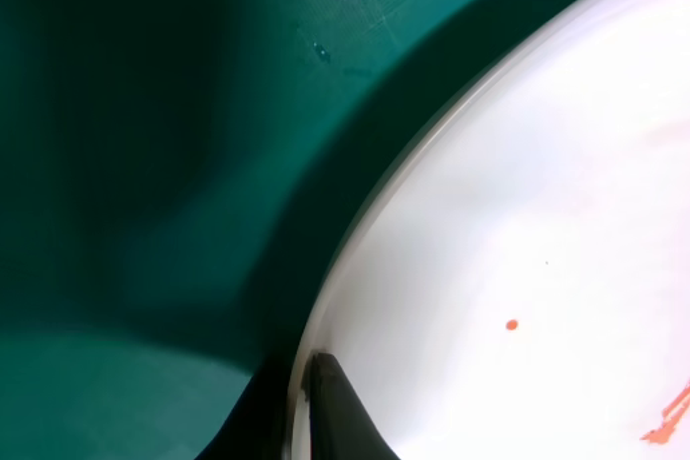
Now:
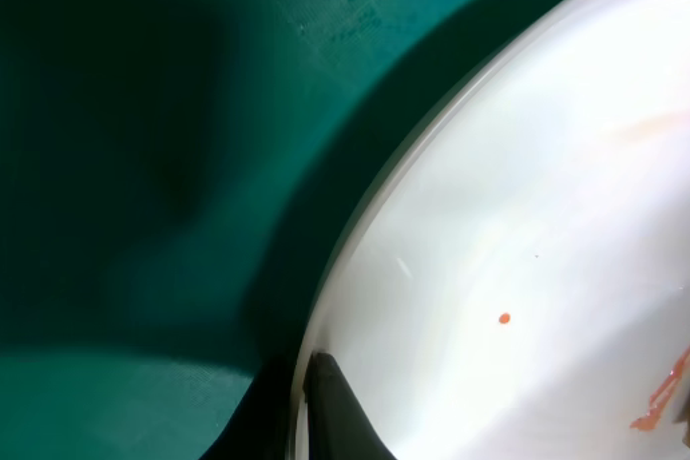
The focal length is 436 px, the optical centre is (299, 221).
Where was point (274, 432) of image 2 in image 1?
on the gripper
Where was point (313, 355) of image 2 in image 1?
on the gripper
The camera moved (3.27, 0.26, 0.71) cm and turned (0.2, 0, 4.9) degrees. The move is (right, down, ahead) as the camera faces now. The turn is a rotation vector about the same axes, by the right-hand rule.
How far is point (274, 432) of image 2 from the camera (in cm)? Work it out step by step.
Match in image 1: it moves with the camera, so can't triangulate
Depth by eye ≈ 6.2 cm
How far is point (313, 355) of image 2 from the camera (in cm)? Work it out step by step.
Match in image 1: it moves with the camera, so can't triangulate
Depth by eye ≈ 9.2 cm
